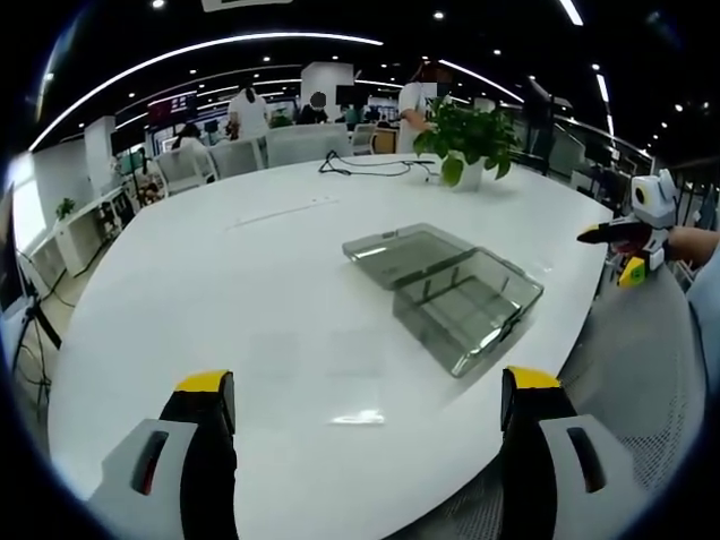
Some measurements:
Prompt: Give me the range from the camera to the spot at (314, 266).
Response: ~13.7 inches

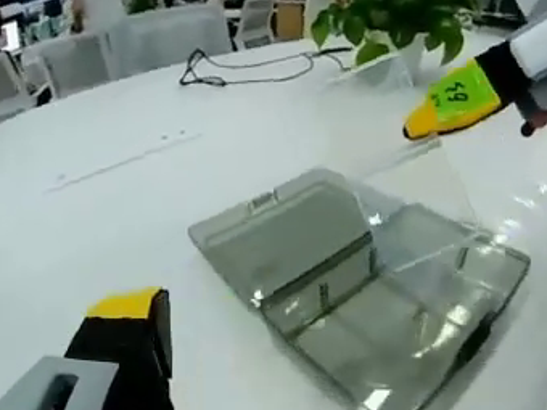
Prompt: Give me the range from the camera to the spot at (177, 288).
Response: ~11.2 inches

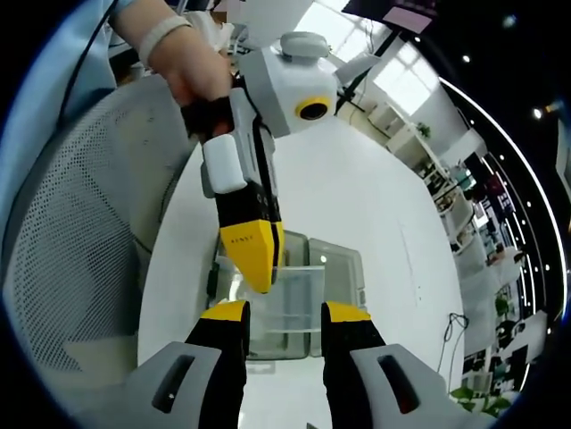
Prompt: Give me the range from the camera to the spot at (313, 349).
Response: ~7.3 inches

